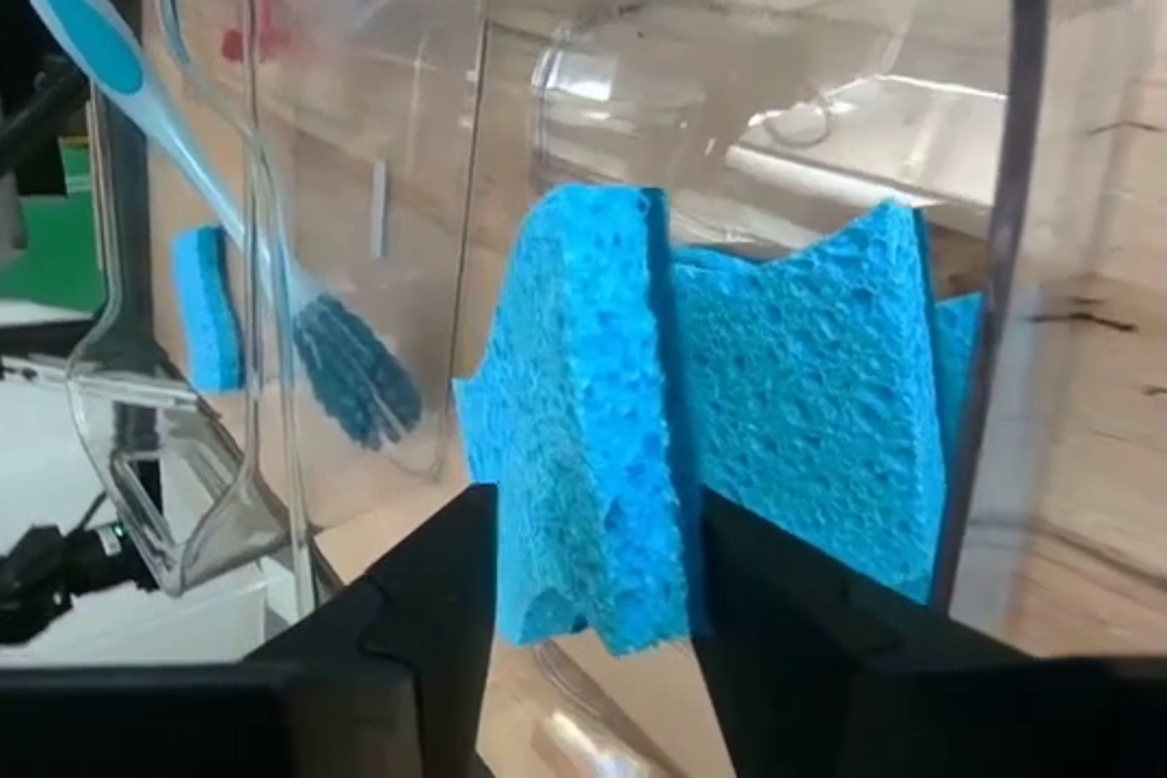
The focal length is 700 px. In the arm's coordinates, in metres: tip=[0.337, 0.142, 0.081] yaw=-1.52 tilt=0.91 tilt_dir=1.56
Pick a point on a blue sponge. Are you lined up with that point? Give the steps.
Blue sponge: pixel (199, 262)
Going straight down, the gripper lands at: (595, 506)
Gap right in the image: about -0.401 m
Gap up in the image: about -0.008 m, ignoring height (the point only appears above the landing spot because of the viewpoint)
Image right, in the arm's axes = (cos(yaw), sin(yaw)) = (cos(-1.52), sin(-1.52)) = (0.051, -0.999)
Image up, in the arm's axes = (-sin(yaw), cos(yaw)) = (0.999, 0.051)
Move = gap right * image right + gap up * image up = -0.401 * (0.051, -0.999) + (-0.008) * (0.999, 0.051) = (-0.028, 0.400) m
Target = tip + move = (0.337, 0.142) + (-0.028, 0.400) = (0.309, 0.542) m
Distance to move = sqrt((-0.028)^2 + 0.400^2) = 0.401 m
Lined up (within 0.02 m)? 0.401 >= 0.02, so no
